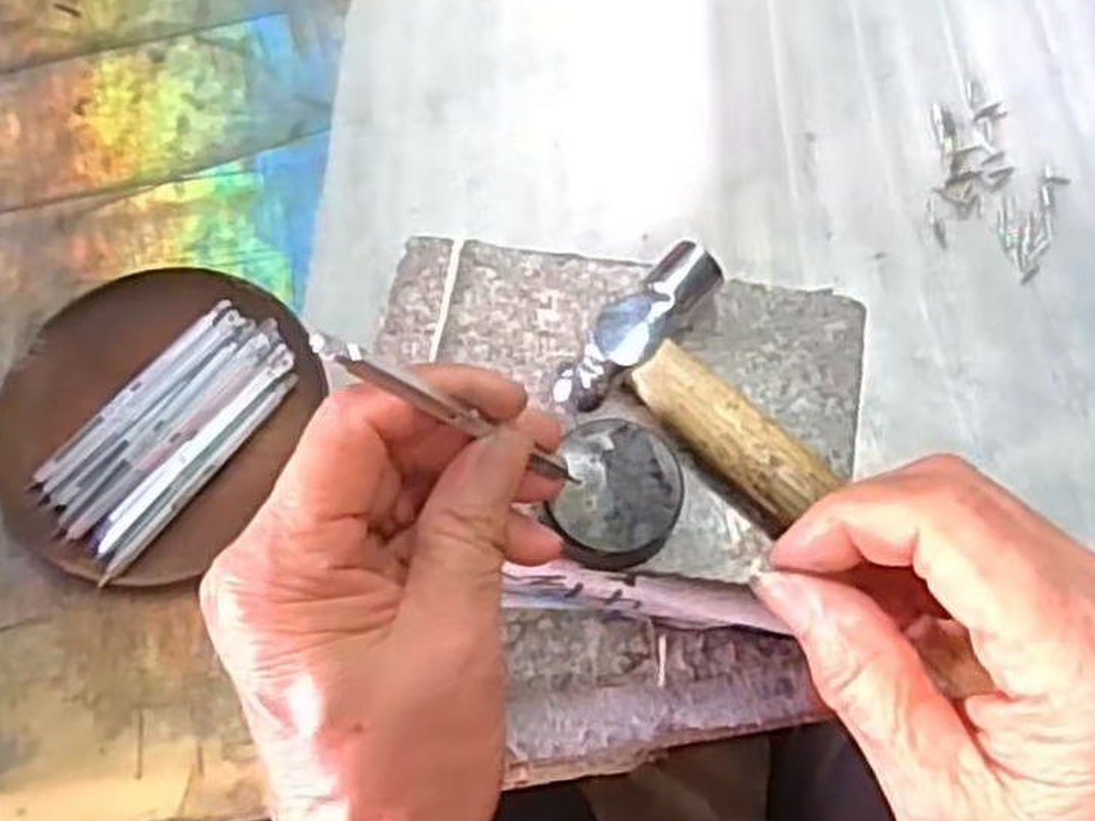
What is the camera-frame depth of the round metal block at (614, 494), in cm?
29.4
